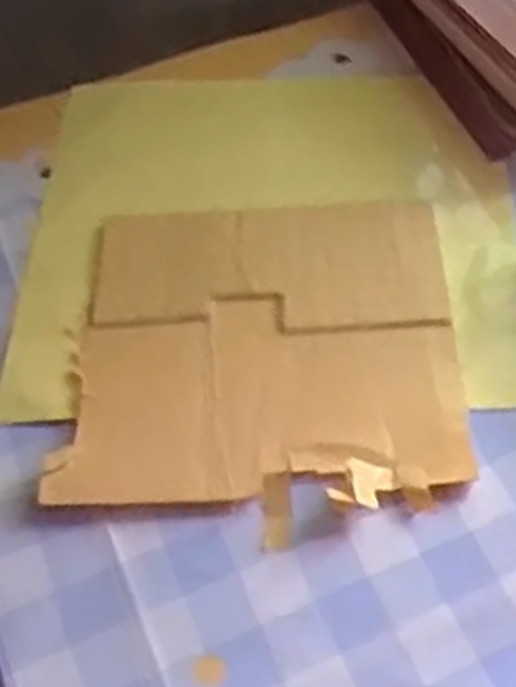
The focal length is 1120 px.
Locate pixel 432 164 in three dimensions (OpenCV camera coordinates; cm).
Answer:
(8.4, -8.6, 52.7)

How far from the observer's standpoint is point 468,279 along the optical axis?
48.5cm

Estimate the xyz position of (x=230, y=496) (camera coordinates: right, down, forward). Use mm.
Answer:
(-10, 56, 421)

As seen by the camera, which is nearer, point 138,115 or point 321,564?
point 321,564

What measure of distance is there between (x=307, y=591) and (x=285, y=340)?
11.2 centimetres

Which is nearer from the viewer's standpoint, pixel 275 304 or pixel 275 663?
pixel 275 663

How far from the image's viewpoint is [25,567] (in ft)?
1.361

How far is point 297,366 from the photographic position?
1.506 ft

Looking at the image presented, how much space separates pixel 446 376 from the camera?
17.86 inches

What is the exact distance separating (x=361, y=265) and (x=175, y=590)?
165 mm

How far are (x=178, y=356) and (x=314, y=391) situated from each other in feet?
0.196

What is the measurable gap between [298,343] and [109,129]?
16.9cm

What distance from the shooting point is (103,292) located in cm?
48.5

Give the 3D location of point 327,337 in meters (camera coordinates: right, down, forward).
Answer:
(0.029, -0.003, 0.466)

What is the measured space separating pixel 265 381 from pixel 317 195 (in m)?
0.107

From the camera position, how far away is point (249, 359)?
464 millimetres

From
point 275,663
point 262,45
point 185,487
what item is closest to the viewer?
point 275,663

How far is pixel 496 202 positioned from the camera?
0.514 metres

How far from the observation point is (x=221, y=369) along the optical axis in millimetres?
460

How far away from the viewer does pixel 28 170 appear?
54.8 centimetres

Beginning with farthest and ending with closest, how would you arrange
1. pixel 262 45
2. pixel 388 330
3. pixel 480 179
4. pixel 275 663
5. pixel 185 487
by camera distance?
pixel 262 45, pixel 480 179, pixel 388 330, pixel 185 487, pixel 275 663

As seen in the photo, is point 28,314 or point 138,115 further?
point 138,115

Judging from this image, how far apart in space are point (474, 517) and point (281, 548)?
0.071 metres
